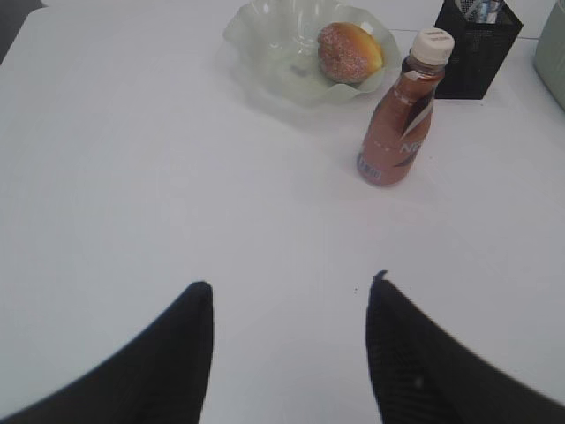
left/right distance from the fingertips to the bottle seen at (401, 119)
10.6 cm right
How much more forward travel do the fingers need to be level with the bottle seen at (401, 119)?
30.3 cm
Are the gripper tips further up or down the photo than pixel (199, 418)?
up
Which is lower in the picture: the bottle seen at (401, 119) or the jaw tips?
the jaw tips
